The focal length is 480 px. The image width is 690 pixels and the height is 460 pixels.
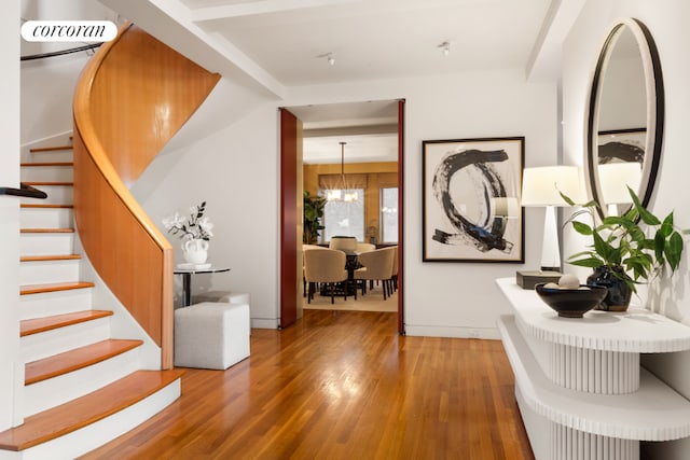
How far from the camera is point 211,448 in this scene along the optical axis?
2518mm

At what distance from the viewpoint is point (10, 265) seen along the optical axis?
2430 millimetres

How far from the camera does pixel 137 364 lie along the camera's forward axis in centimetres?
336

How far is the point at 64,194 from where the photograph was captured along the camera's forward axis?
4.18 metres

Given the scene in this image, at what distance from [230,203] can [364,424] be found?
145 inches

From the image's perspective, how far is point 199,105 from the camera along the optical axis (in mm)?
5043

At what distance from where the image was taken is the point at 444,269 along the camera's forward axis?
5227mm

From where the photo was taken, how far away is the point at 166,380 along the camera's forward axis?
3.13 m

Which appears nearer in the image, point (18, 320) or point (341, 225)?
point (18, 320)

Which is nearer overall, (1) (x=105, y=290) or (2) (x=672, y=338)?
(2) (x=672, y=338)

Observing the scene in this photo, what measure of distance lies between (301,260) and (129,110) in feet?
8.96

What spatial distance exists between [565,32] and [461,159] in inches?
66.6

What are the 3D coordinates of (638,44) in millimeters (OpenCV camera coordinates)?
(1333, -841, 2186)

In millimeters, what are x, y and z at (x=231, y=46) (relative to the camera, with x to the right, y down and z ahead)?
(-1059, -1706, 4484)

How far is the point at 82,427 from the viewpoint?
243cm

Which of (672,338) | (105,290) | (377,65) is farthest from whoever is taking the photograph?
(377,65)

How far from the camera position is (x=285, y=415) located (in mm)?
2979

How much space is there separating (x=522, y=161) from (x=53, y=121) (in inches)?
207

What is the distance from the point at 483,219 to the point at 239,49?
9.82 ft

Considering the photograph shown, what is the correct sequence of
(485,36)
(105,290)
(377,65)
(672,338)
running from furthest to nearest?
(377,65)
(485,36)
(105,290)
(672,338)

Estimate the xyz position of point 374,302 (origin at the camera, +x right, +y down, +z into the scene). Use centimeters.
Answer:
(47, 113, 756)

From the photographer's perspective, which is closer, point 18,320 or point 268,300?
point 18,320

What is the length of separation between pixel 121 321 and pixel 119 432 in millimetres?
993
